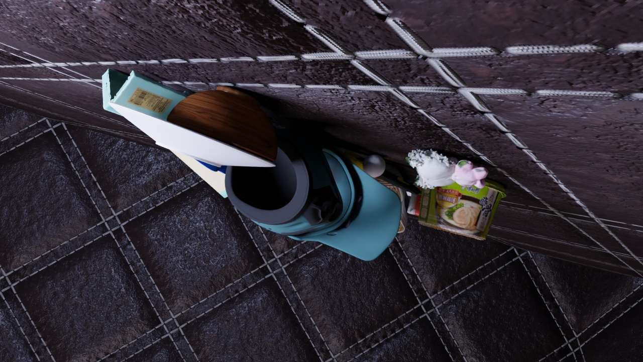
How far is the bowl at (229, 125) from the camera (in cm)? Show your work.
Opposite edges: (170, 111), (277, 155)
Actual size parallel to the image plane ≈ 15.1 cm
Size in pixels = √((277 − 170)² + (155 − 111)²) = 116 px
Focal length ≈ 460 px
Distance = focal length × actual size / size in pixels = 460 × 15.1 / 116 = 59.9 cm
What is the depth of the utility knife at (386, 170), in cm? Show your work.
Opposite edges: (351, 151), (412, 194)
Actual size parallel to the image plane ≈ 13.7 cm
Size in pixels = √((412 − 351)² + (194 − 151)²) = 75 px
Distance = focal length × actual size / size in pixels = 460 × 13.7 / 75 = 84.0 cm
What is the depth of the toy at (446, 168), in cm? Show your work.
Opposite edges: (415, 169), (486, 169)
Actual size parallel to the image plane ≈ 10.0 cm
Size in pixels = 486 − 415 = 71 px
Distance = focal length × actual size / size in pixels = 460 × 10.0 / 71 = 64.8 cm
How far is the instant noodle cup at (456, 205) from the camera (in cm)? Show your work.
Opposite edges: (421, 195), (506, 195)
Actual size parallel to the image plane ≈ 14.7 cm
Size in pixels = 506 − 421 = 85 px
Distance = focal length × actual size / size in pixels = 460 × 14.7 / 85 = 79.6 cm
